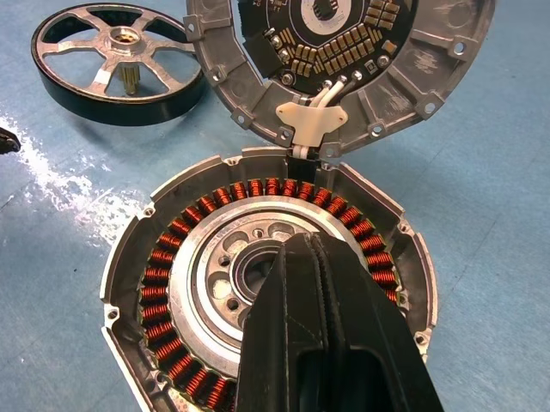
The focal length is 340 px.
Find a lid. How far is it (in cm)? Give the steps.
Position in the image: (404, 53)
Endpoints: (208, 78), (460, 78)
Apparent span = 460 − 208 = 252 px
Actual span ≈ 8.4 cm
Distance from the camera = focal length × actual span ÷ apparent span = 340 × 8.4 ÷ 252 = 11.3 cm
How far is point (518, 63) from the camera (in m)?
0.208
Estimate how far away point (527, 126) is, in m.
0.179
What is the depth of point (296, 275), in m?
0.075
